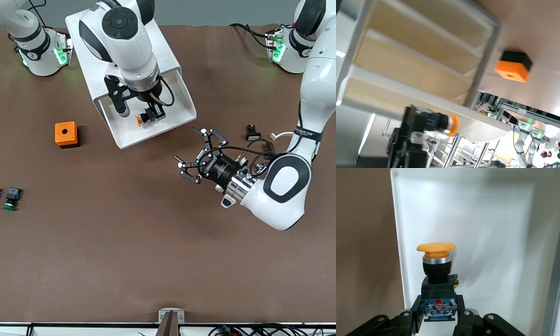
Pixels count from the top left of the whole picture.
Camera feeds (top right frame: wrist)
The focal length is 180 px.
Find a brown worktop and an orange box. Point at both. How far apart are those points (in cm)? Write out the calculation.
Brown worktop: at (551, 39), depth ~ 39.7 cm
Orange box: at (513, 66), depth ~ 52.7 cm
Gap across the image ~ 4.4 cm
Depth gap = 52.7 - 39.7 = 13.0 cm
Distance = sqrt(gap across the image**2 + depth gap**2) = sqrt(4.4**2 + 13.0**2) = 13.7 cm
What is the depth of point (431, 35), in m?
0.382
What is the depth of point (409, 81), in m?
0.380
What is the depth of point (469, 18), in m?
0.407
